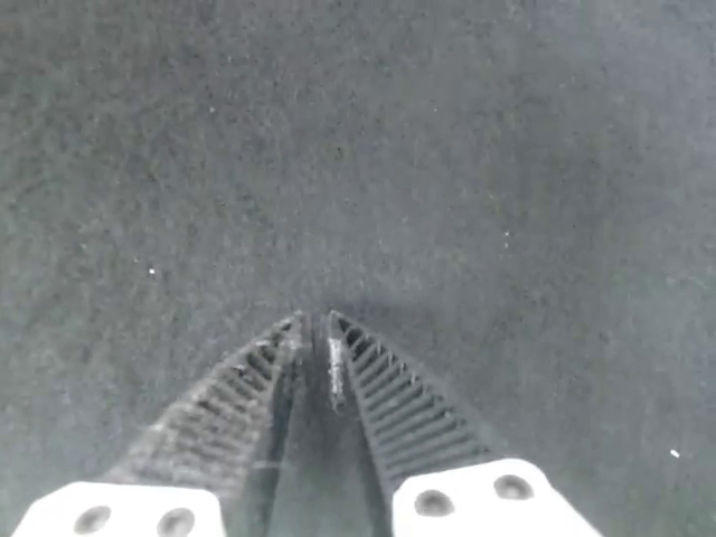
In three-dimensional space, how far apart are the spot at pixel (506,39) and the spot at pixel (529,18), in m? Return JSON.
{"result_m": 0.011}

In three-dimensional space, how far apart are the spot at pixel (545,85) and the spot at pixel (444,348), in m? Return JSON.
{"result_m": 0.083}

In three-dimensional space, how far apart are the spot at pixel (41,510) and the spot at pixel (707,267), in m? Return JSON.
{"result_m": 0.175}

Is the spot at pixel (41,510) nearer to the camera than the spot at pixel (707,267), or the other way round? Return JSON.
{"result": "spot at pixel (41,510)"}

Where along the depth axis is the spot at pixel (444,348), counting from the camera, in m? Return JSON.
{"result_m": 0.137}

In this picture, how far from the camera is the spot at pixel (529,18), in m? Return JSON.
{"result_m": 0.152}

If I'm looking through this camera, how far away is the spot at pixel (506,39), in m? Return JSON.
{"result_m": 0.150}

